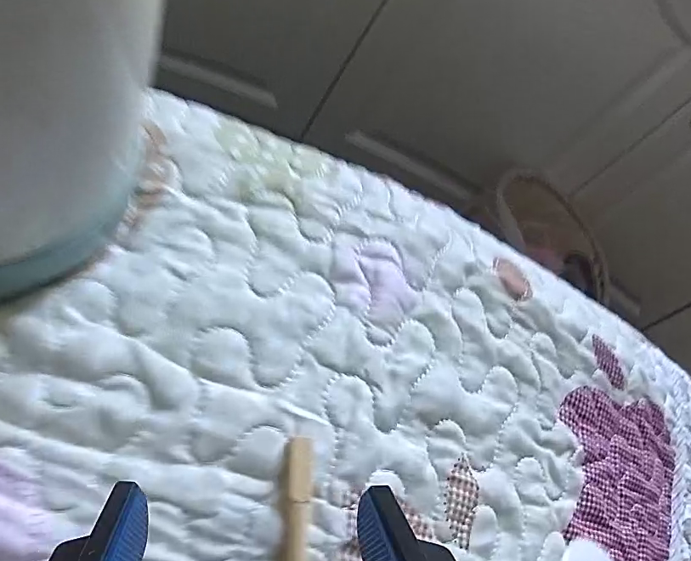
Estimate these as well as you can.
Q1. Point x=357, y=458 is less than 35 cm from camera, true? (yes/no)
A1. Yes.

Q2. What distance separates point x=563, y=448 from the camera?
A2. About 23.0 cm.

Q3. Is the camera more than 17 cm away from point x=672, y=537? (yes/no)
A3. Yes.

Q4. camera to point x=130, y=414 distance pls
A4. About 14.7 cm.

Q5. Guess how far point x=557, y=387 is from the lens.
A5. About 24.3 cm.

